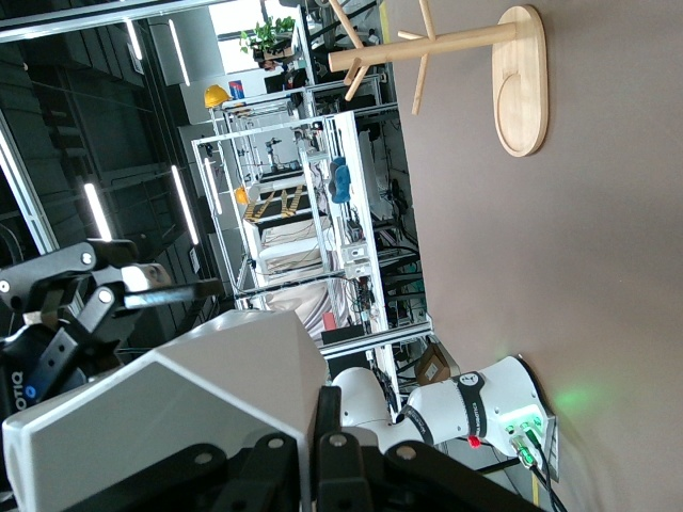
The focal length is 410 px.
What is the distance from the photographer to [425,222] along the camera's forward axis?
1.37 meters

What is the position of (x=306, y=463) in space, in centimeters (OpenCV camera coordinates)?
(-1.1, 6.1, 12.1)

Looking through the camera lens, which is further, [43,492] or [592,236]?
[592,236]

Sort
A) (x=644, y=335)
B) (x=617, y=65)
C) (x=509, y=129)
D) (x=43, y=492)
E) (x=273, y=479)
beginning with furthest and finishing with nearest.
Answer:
1. (x=509, y=129)
2. (x=644, y=335)
3. (x=617, y=65)
4. (x=43, y=492)
5. (x=273, y=479)

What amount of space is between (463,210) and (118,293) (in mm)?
900

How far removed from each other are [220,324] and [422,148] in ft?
3.80

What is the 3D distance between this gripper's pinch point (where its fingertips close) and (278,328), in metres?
0.04

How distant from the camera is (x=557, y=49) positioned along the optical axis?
0.56m

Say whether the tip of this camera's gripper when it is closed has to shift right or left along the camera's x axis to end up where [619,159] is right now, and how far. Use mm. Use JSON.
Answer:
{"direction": "right", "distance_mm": 340}

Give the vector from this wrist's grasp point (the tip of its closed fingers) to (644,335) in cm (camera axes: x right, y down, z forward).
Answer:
(38.7, 3.8, 34.9)

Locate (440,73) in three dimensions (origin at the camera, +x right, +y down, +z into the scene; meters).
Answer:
(0.227, -0.437, 0.971)

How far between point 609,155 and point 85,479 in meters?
0.59

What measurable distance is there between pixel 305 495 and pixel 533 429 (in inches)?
32.40

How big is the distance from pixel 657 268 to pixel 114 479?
552 mm

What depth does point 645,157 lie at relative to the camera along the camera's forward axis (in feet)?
1.49

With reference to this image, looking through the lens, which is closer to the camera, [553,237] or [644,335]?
[644,335]

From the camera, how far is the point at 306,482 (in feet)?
0.40

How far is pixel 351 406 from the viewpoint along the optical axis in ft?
2.87

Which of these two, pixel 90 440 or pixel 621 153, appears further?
pixel 621 153

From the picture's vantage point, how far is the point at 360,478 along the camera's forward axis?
9.4cm

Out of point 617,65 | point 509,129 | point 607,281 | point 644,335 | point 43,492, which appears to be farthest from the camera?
point 509,129

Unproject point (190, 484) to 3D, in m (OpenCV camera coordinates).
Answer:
(-0.038, 0.056, 0.100)

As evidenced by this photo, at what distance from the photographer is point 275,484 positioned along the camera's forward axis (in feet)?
0.30

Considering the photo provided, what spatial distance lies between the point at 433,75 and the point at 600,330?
70.9cm

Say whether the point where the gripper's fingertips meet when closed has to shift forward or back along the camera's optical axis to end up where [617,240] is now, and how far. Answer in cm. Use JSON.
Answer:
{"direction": "forward", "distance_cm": 35.9}

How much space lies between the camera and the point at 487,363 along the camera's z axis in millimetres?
1096

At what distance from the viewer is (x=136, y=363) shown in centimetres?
14.5
